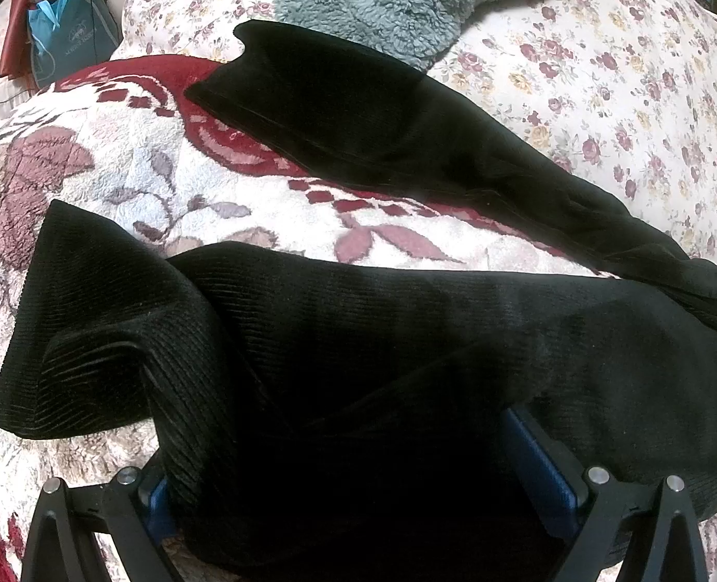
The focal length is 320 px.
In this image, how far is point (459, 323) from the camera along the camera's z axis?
124mm

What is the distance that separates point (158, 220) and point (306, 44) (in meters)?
0.202

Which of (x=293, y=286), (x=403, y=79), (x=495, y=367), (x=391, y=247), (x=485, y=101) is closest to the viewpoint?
(x=495, y=367)

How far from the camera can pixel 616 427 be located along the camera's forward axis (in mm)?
89

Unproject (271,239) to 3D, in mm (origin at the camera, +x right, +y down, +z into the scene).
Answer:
(-54, -33, 194)

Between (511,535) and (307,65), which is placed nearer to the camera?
(511,535)

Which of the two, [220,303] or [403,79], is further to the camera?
[403,79]

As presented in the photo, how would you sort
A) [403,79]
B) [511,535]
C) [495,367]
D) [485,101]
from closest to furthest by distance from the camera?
[511,535], [495,367], [403,79], [485,101]

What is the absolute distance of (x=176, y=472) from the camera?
6.6 centimetres

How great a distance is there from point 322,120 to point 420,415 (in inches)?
9.77

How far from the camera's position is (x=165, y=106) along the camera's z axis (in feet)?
0.731

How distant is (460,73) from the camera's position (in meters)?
0.258

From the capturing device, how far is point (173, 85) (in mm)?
238

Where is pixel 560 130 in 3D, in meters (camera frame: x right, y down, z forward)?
(0.206, -0.171, 0.251)

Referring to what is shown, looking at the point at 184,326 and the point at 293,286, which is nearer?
the point at 184,326

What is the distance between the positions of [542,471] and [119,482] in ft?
0.395

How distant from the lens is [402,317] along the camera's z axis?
0.412ft

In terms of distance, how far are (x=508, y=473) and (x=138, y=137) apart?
1.052ft

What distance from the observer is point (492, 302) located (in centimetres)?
13.4

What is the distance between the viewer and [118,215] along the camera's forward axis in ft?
0.581

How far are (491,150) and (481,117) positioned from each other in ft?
0.103

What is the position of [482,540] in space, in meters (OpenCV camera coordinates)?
(0.041, 0.081, 0.074)

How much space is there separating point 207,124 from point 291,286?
0.750 ft
